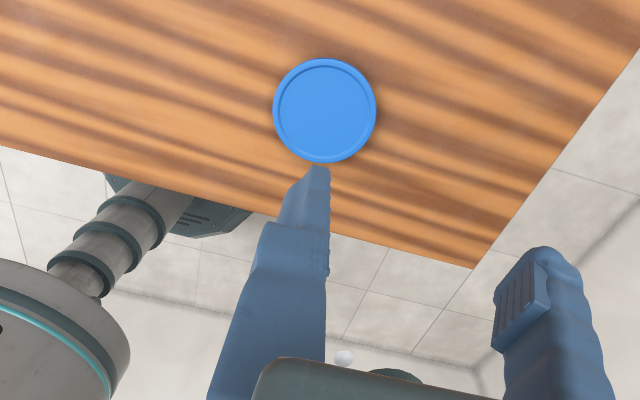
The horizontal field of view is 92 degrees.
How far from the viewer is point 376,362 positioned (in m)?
1.62

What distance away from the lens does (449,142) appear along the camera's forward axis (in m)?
0.29

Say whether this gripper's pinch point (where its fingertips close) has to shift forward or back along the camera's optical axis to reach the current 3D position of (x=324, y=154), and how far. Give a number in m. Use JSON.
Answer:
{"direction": "forward", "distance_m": 0.148}

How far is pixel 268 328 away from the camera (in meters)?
0.06

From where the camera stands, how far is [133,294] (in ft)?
5.07

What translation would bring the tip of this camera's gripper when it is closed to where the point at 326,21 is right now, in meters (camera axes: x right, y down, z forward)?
(0.004, -0.143, 0.097)

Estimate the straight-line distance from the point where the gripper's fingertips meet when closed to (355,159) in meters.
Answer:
0.17

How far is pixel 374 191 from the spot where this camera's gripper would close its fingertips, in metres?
0.18

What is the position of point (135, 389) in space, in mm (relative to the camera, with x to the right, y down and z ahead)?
(-730, 749, 1214)

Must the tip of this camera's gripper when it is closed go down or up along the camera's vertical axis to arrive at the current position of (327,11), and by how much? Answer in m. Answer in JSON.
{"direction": "up", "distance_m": 0.149}

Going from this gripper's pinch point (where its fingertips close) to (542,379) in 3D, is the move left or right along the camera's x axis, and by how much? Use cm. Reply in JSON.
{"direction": "right", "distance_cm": 5.9}

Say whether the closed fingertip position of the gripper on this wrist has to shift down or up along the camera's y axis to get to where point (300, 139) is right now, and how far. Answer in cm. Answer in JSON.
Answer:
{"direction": "up", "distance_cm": 5.6}

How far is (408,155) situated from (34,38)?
0.35m

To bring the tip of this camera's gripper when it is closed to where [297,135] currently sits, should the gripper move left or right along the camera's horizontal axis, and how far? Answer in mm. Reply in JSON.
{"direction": "left", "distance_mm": 23}

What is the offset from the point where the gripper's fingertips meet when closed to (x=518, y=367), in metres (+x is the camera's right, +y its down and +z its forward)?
(0.064, 0.057, -0.049)

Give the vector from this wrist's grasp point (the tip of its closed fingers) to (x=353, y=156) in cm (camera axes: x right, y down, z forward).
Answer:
(3.2, -4.2, 15.5)

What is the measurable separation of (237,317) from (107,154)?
331mm

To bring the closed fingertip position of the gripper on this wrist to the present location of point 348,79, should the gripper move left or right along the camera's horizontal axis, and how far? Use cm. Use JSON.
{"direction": "right", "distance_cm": 2.3}

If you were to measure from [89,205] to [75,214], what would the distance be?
0.09 metres

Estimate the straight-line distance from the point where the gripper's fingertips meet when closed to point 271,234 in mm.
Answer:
66
